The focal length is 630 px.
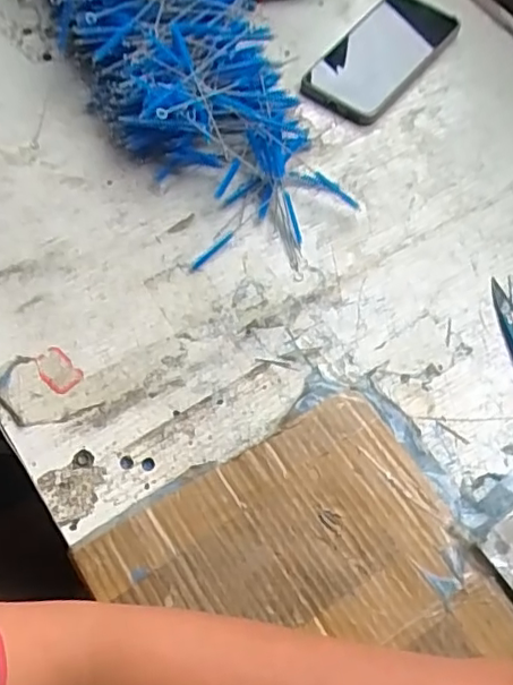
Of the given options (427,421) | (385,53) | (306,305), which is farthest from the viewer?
(385,53)

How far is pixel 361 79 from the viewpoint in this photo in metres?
1.139

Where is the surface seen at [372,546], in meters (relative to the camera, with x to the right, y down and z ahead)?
(0.073, 0.131, 0.387)

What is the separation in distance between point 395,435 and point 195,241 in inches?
8.70

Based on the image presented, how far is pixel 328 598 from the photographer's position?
1.215 ft

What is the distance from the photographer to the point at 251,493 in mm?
406

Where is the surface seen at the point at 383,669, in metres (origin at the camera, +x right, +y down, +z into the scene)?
(0.065, 0.169, 0.303)

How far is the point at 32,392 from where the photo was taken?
444mm

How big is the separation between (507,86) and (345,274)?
11.40 inches

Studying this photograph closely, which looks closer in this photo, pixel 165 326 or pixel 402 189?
pixel 165 326

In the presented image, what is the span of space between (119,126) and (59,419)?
10.09 inches

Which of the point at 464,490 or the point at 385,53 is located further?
the point at 385,53

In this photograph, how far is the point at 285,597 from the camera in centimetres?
37.0

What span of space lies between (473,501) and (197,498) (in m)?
0.183

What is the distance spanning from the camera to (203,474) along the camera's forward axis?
0.411 meters

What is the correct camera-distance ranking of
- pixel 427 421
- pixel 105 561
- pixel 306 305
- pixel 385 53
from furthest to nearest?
pixel 385 53, pixel 306 305, pixel 427 421, pixel 105 561

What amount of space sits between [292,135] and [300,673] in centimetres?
42.6

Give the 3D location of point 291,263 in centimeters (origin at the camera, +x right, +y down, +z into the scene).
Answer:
(2.7, -5.9, 50.8)

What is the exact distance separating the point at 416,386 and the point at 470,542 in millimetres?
118

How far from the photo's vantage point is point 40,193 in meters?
0.535

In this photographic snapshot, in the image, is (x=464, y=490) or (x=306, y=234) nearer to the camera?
(x=464, y=490)

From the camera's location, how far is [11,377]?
44.9 centimetres

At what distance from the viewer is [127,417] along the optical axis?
0.436 metres
